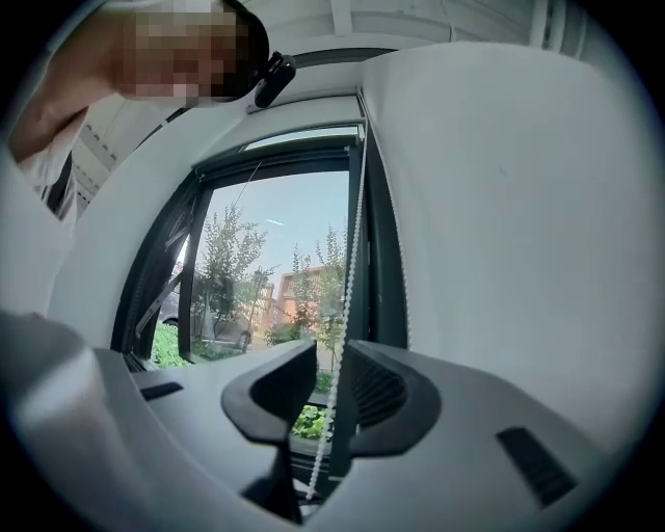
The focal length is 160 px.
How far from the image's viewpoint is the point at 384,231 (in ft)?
0.77

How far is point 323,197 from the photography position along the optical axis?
48.2 centimetres

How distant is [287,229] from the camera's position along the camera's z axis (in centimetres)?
48.3

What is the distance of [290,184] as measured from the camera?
1.673 feet

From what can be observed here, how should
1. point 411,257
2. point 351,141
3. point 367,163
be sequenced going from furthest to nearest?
point 351,141
point 367,163
point 411,257

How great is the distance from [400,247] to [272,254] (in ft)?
1.27

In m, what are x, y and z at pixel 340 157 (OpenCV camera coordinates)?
(0.021, -0.327, 0.433)

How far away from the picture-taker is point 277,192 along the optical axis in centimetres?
51.3

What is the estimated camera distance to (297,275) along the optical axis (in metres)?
0.45

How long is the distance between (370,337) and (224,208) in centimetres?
67.1

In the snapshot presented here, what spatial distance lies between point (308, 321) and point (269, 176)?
0.51 metres

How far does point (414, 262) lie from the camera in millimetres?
168

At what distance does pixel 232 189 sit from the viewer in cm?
54.3

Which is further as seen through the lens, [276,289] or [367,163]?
[276,289]

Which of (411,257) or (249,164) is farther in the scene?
(249,164)

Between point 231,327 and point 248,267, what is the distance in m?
0.22

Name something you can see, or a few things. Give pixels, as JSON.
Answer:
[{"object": "chain", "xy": [355, 242]}]

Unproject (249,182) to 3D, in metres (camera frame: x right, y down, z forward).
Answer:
(-0.325, -0.314, 0.531)
